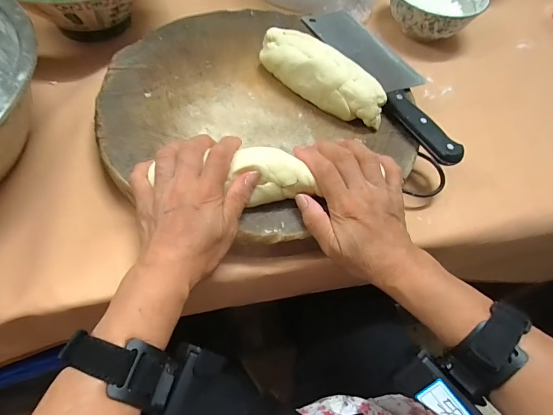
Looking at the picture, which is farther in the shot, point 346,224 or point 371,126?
point 371,126

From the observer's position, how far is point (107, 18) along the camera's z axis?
1.515ft

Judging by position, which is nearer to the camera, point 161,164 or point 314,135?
point 161,164

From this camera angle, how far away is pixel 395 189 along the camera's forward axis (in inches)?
12.92

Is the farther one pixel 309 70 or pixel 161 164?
pixel 309 70

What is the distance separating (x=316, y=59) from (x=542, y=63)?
41.6 cm

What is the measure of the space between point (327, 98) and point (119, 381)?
12.41 inches

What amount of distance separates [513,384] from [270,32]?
1.355ft

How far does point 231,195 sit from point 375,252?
13.0cm

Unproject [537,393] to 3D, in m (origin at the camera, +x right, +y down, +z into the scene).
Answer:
(0.175, 0.125, 0.237)

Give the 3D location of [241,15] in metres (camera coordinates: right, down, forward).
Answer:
(-0.049, -0.266, 0.489)

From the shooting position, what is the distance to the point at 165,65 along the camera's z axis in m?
0.419

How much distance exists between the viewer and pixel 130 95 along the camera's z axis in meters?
0.391

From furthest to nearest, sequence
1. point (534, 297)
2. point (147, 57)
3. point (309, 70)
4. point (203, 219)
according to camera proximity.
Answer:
point (534, 297)
point (147, 57)
point (309, 70)
point (203, 219)

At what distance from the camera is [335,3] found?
0.542 meters

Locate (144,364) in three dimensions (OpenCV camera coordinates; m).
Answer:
(-0.086, 0.102, 0.229)

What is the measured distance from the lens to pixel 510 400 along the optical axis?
249 millimetres

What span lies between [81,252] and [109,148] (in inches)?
4.12

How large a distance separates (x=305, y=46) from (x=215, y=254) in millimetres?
243

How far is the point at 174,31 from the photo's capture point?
1.489 feet

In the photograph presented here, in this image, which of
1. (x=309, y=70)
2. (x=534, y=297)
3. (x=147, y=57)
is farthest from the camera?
(x=534, y=297)

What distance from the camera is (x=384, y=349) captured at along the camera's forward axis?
17.04 inches

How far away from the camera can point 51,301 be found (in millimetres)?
307
